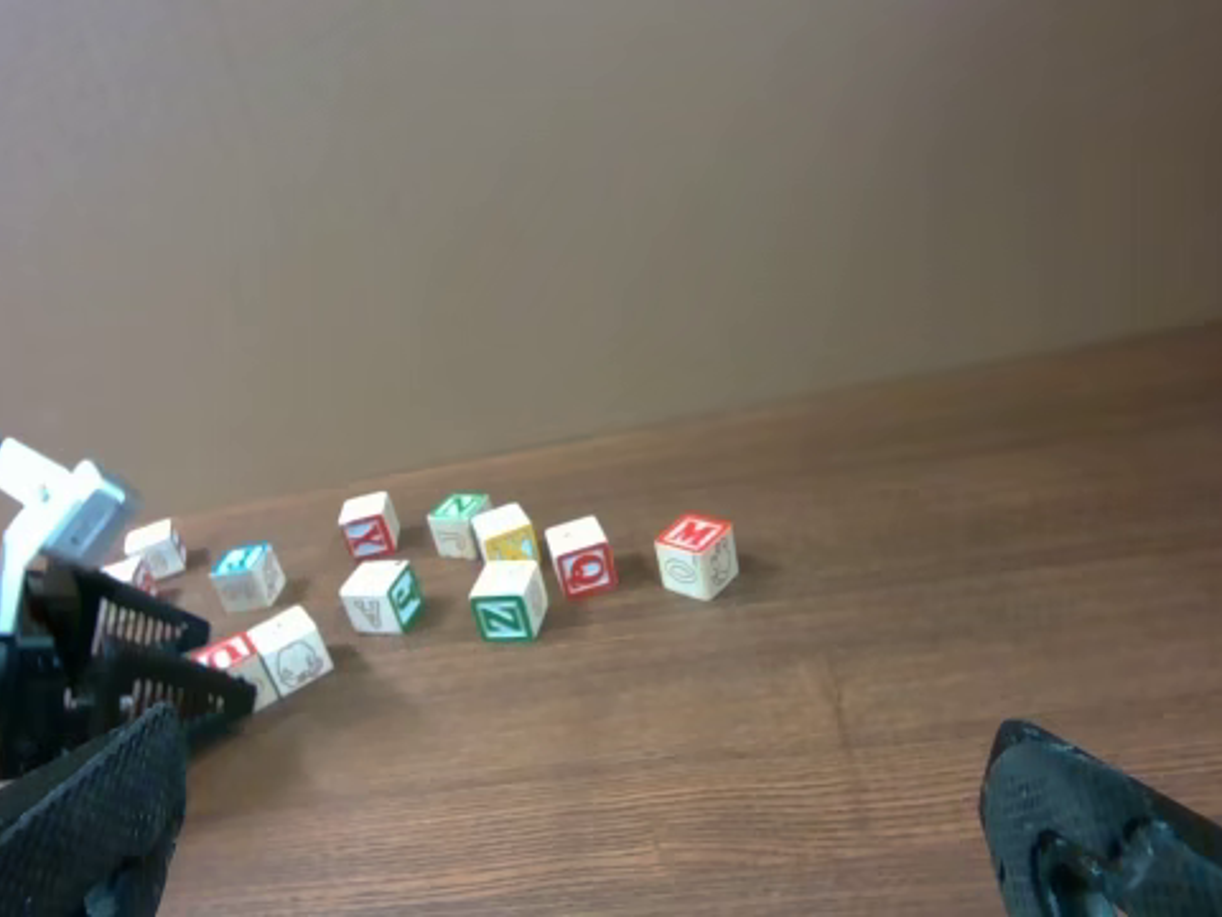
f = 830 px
Does a 9cm opening suffice to grasp the cat cube at [698, 559] across its width? True or false?
true
The cat cube at [698, 559] is how far from the camera (cm)? Roughly is fine. Just the number.
42
